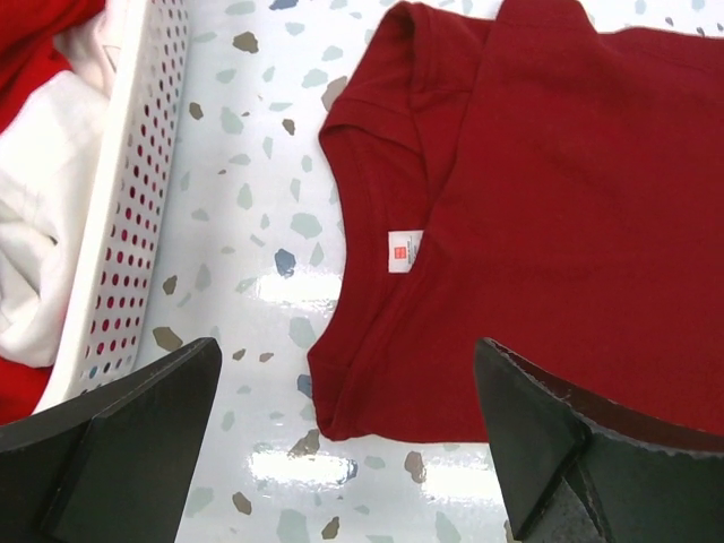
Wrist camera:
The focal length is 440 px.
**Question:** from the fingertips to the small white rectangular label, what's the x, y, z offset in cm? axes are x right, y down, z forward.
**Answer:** (2.8, -4.4, 11.6)

